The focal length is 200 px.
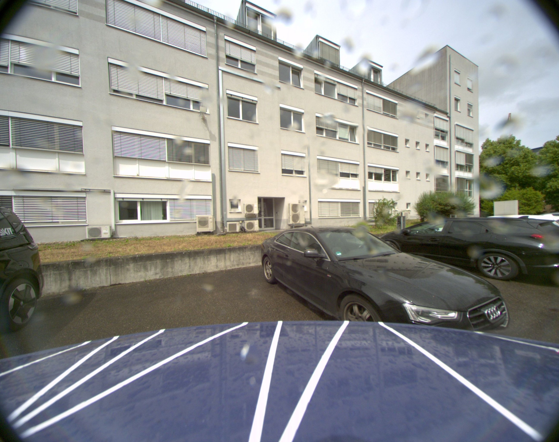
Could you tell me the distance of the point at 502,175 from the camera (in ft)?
94.0

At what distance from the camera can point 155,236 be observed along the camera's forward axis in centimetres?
971

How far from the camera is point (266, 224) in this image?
1598 cm

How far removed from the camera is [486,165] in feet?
99.7

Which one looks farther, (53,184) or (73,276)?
(53,184)

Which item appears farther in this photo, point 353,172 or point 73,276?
point 353,172

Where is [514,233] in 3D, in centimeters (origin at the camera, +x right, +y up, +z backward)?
(524, -23, -441)

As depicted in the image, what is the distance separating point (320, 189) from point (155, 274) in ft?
37.6

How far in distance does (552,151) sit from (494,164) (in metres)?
5.60

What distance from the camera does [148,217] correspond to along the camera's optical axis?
9.87 meters

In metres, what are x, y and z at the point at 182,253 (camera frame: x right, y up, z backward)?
(-2.98, -0.92, -5.99)

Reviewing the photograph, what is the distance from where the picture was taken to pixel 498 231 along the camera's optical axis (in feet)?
15.2

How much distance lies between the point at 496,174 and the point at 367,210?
29313 mm

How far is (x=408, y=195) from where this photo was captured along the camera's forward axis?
18.7 metres

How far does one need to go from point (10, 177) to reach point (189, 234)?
265 inches

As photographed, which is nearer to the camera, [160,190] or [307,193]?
[160,190]

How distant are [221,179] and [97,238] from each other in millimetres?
6133

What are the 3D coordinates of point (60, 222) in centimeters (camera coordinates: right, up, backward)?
(-932, 2, -832)

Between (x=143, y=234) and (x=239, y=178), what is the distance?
568cm

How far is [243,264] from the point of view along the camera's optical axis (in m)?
6.09

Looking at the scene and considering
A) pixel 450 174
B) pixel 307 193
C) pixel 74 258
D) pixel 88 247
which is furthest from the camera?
pixel 450 174

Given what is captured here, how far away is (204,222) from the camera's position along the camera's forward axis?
10340 mm

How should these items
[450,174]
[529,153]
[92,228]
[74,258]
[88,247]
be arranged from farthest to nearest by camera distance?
[529,153], [450,174], [92,228], [88,247], [74,258]
